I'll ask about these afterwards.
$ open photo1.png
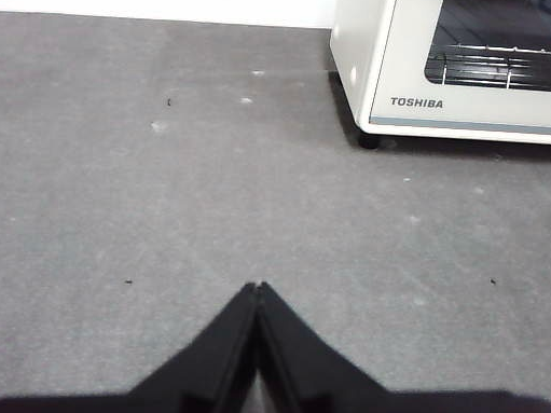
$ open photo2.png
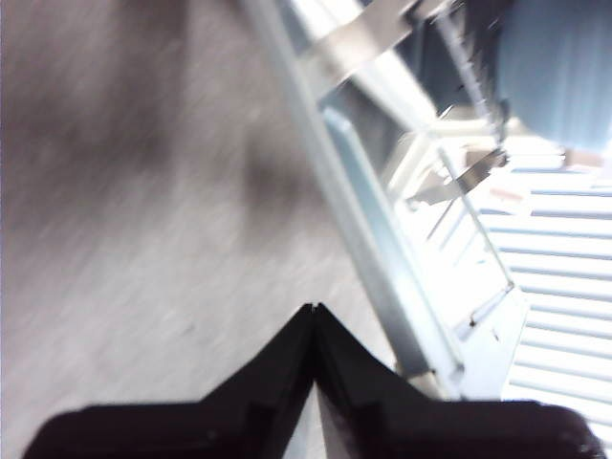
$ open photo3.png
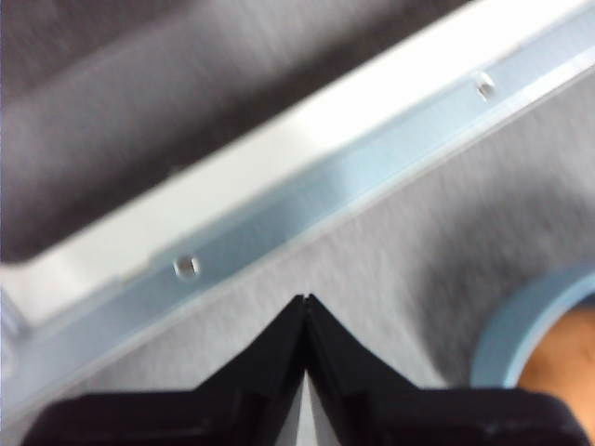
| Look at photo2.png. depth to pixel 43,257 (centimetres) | 14 |
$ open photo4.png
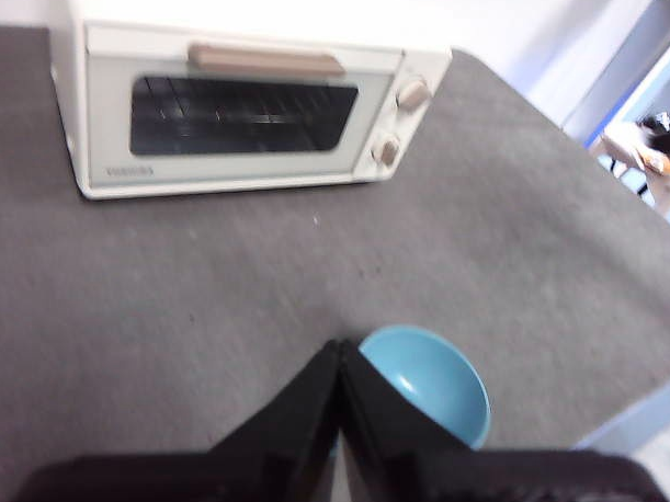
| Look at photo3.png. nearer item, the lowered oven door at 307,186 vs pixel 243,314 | lowered oven door at 307,186 |
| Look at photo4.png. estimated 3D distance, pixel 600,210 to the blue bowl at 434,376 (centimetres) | 53 |
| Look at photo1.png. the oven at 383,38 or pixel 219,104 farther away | pixel 219,104 |
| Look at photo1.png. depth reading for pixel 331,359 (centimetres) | 9 |
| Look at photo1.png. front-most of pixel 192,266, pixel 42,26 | pixel 192,266 |
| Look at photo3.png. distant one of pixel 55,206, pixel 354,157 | pixel 55,206 |
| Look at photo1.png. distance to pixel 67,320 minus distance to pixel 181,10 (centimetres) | -41 |
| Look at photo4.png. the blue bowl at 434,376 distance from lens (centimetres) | 46 |
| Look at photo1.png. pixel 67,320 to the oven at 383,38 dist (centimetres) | 28 |
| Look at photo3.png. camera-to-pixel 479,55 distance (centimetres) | 15 |
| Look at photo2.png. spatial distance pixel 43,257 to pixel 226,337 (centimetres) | 10 |
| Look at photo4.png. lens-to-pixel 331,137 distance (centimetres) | 55 |
